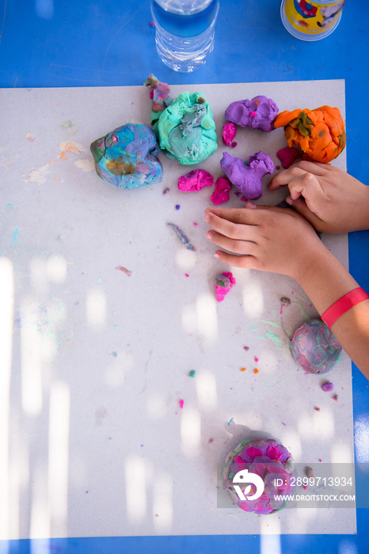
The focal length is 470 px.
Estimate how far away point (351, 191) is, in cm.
52.3
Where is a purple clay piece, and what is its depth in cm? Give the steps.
Position in the image: (316, 347)
Edge pixels: (305, 323), (327, 373)
Size in the image = √((327 - 305)² + (373 - 323)²) = 55 px
True size ≈ 6.1 cm
Depth = focal length × true size / size in the image = 470 × 6.1 / 55 = 52.1 cm
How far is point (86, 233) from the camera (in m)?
0.55
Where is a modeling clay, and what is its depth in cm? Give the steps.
Position in the image: (183, 124)
Edge pixels: (152, 75), (204, 159)
Size in the image = √((204 - 152)² + (159 - 75)²) = 99 px
True size ≈ 11.0 cm
Depth = focal length × true size / size in the image = 470 × 11.0 / 99 = 52.2 cm
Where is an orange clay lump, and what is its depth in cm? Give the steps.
Position in the image: (314, 132)
Edge pixels: (275, 117), (345, 144)
Size in the image = √((345 - 275)² + (144 - 117)²) = 75 px
True size ≈ 8.1 cm
Depth = focal length × true size / size in the image = 470 × 8.1 / 75 = 50.8 cm
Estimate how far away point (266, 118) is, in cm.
53.6
